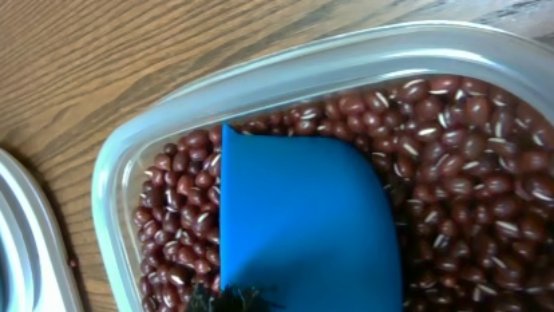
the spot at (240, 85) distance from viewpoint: 4 in
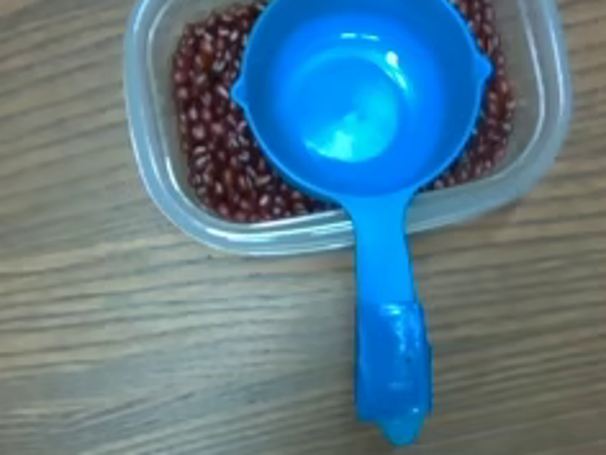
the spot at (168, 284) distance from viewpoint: 15 in
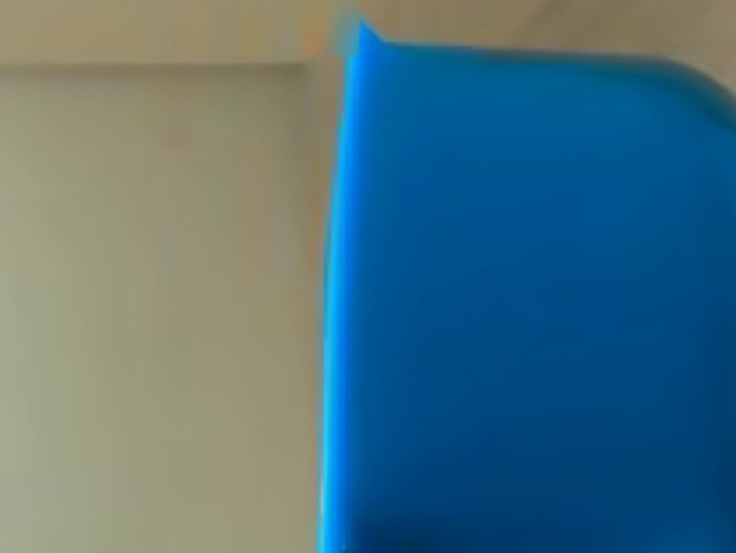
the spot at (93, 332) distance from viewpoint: 45 in
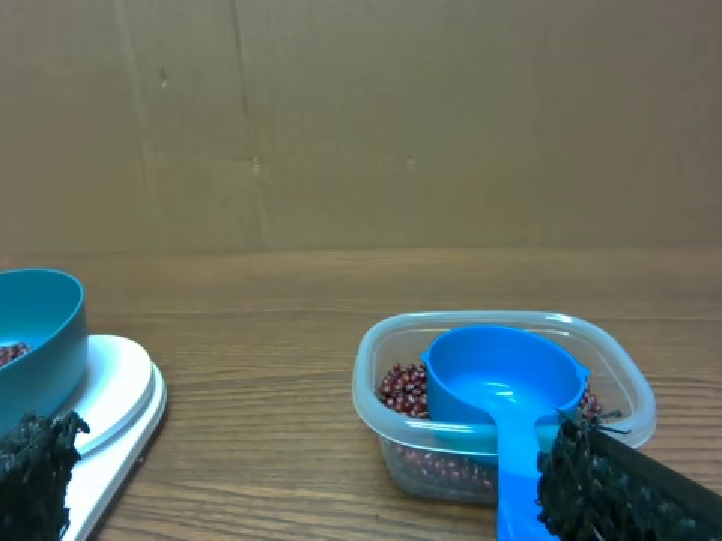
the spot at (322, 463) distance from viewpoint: 13 in
